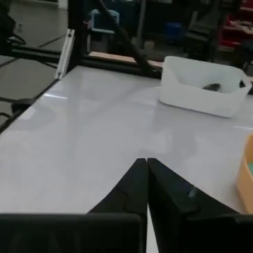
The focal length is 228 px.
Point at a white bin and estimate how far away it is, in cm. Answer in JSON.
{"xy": [202, 95], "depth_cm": 50.6}
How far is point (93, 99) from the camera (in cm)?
52.2
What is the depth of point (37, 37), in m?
3.929
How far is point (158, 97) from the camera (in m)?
0.574
